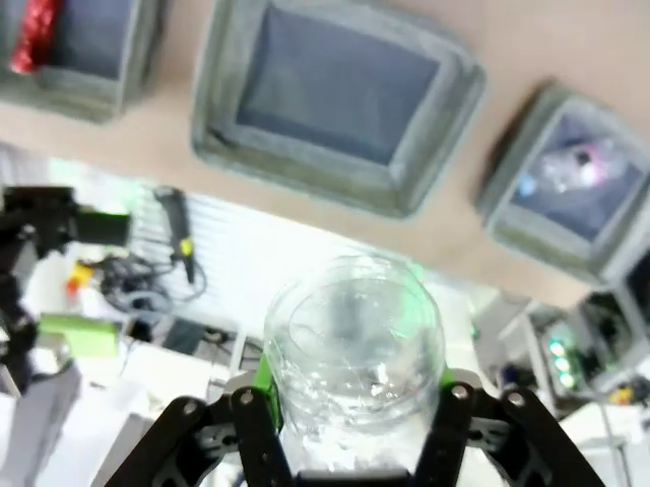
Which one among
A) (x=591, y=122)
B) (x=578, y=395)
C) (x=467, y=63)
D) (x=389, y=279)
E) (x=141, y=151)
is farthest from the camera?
(x=578, y=395)

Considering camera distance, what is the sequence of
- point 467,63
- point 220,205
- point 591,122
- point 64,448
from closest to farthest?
point 467,63 < point 591,122 < point 220,205 < point 64,448

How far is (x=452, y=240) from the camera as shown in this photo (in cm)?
55.5

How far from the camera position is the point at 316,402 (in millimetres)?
105

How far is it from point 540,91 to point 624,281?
1464 mm

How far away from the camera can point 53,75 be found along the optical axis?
0.392m

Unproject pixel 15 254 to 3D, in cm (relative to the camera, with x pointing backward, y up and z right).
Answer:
(-15.2, -0.1, -16.5)

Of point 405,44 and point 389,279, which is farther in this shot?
point 405,44

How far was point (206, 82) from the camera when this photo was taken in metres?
0.365

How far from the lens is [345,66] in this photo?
1.283 ft

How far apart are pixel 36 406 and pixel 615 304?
13.512 feet

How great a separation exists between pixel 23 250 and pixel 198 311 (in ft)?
2.704

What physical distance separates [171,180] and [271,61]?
237 mm

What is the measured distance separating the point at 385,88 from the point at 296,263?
0.473 meters

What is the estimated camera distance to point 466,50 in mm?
302

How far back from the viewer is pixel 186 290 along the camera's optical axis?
89.1 centimetres

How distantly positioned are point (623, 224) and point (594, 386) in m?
1.178

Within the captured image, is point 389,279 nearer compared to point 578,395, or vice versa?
point 389,279

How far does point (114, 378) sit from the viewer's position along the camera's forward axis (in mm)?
967

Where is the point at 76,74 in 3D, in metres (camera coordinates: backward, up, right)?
(-0.396, 0.248, -0.343)

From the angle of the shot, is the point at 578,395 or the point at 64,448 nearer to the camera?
the point at 64,448

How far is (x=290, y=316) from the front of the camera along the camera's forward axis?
0.128 m

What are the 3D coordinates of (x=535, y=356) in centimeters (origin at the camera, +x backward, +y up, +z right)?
(-173.3, -55.6, 113.8)
